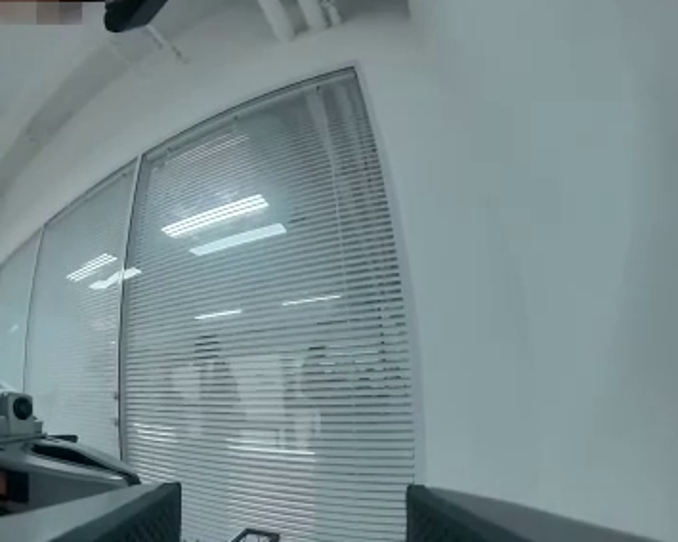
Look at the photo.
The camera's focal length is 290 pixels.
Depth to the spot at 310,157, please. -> 108 cm
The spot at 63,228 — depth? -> 150 cm
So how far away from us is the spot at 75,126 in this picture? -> 200 cm
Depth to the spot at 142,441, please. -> 84 cm
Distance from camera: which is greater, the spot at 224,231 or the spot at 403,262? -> the spot at 224,231
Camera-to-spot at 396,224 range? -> 90 cm
